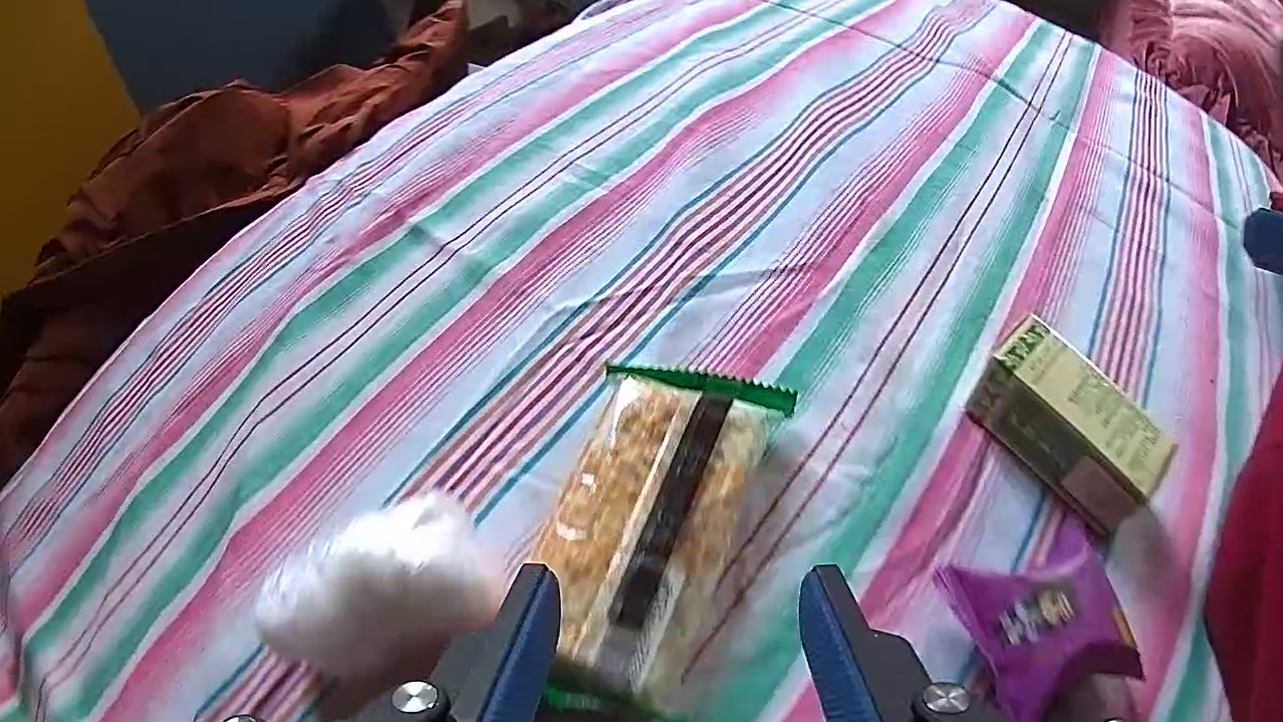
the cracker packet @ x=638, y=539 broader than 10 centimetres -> no
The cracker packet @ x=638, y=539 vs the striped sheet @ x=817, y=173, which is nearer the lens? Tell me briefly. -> The cracker packet, it seems.
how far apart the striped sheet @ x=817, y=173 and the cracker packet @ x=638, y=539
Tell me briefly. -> About 20.4 centimetres, straight-line.
